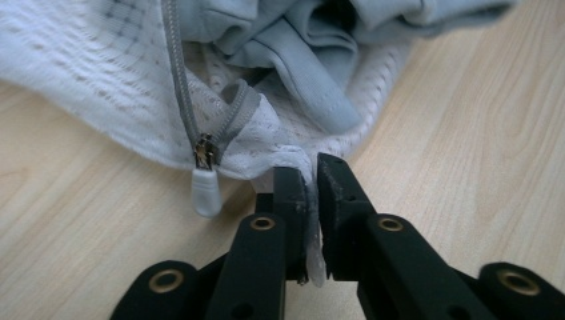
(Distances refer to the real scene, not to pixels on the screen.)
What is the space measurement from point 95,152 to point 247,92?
2.84 inches

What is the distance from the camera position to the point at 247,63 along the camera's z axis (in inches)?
4.44

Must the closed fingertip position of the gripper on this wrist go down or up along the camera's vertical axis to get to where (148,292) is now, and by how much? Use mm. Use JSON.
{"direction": "down", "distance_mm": 17}

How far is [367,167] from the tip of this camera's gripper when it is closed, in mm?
34

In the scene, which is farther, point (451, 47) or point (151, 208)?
point (451, 47)

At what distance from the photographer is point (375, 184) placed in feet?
0.424

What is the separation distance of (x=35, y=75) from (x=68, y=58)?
1.2cm

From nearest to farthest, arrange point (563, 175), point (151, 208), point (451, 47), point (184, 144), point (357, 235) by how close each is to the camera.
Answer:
point (357, 235)
point (184, 144)
point (151, 208)
point (563, 175)
point (451, 47)

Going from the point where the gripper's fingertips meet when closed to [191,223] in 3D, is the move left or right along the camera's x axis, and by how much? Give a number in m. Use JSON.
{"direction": "left", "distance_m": 0.046}

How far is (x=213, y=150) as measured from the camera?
0.293ft

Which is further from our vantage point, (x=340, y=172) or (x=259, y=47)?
(x=259, y=47)

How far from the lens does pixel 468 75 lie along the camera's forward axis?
161 millimetres

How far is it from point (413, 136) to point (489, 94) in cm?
5.8

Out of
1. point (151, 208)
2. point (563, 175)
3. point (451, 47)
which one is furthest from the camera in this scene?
point (451, 47)

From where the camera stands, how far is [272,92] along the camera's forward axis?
0.402 ft

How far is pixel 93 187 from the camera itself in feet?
0.374

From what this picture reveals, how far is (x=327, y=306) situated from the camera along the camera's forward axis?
10.9cm

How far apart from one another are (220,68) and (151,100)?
0.114ft

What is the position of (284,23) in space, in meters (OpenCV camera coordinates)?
(0.001, -0.050, 0.106)

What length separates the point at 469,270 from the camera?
12.1 centimetres

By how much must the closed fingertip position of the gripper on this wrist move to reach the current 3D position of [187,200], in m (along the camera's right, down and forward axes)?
(-0.048, 0.009, 0.003)

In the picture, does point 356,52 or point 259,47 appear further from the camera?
point 356,52

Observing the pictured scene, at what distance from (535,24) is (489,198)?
132 mm

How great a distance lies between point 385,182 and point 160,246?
0.321ft

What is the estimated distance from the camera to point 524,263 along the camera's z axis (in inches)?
4.92

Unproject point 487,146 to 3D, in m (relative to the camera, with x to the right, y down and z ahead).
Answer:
(0.103, -0.007, 0.145)

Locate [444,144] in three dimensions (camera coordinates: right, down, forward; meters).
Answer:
(0.080, -0.008, 0.142)
